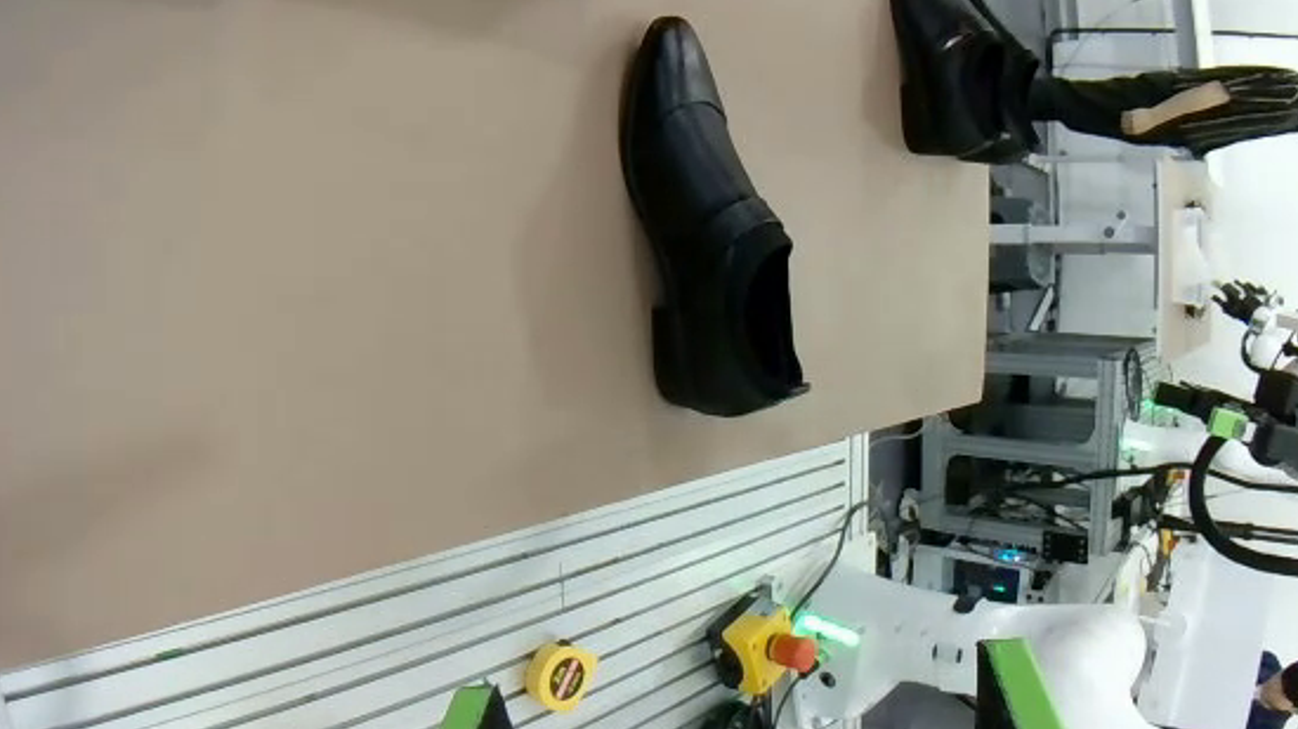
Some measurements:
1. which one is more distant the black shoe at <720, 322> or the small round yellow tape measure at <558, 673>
the small round yellow tape measure
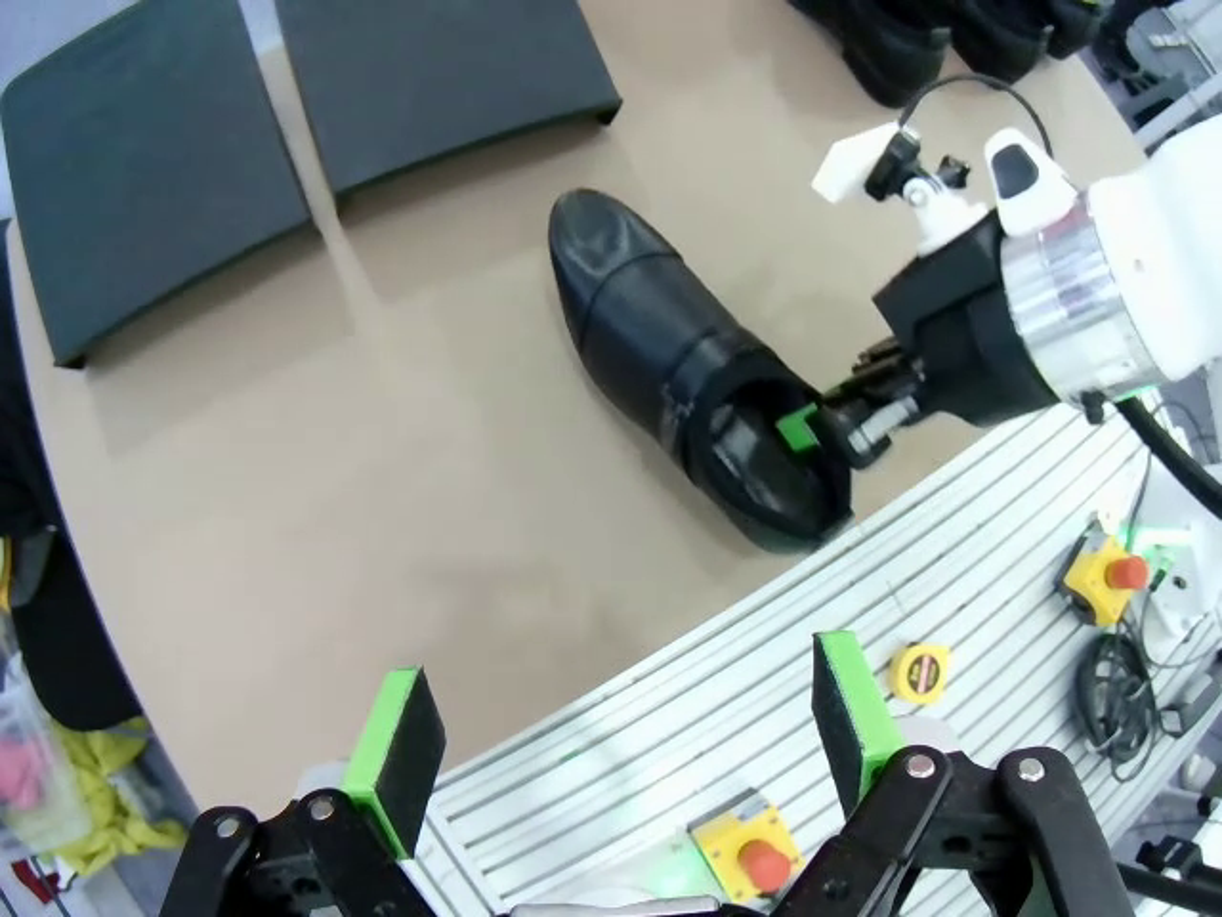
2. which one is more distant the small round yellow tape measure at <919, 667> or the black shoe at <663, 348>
the small round yellow tape measure
